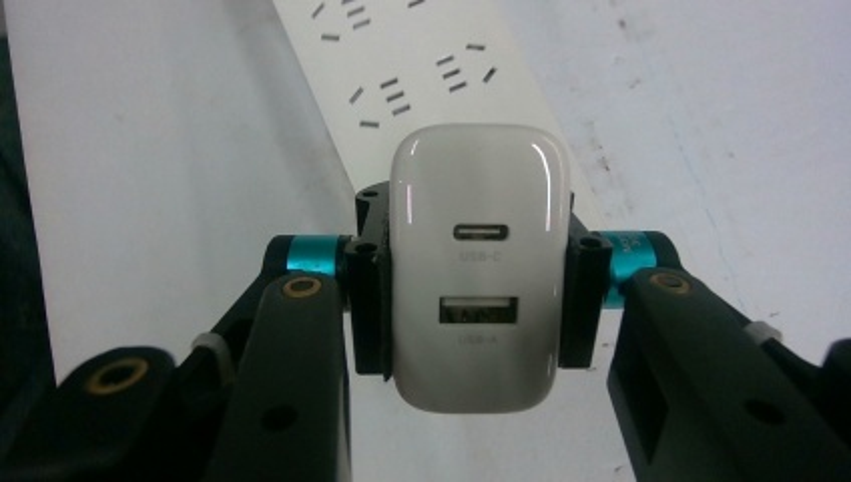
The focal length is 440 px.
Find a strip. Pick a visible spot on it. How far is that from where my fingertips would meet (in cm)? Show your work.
Where the fingertips would meet: pixel (459, 266), depth ≈ 11.2 cm
Strip: pixel (402, 81), depth ≈ 17.9 cm
Ahead = object depth - fingertip depth = 17.9 - 11.2 = 6.7 cm
Right of the fingertips ≈ -1.8 cm
Down from the fingertips ≈ -7.2 cm
Straight-line distance = √(ahead² + right² + down²) = √(6.7² + (-1.8)² + (-7.2)²) = 10.0 cm
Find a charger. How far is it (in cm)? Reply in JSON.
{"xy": [480, 266], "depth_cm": 8.8}
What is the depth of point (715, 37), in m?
0.217
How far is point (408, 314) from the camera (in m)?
0.090
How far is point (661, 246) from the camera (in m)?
0.086
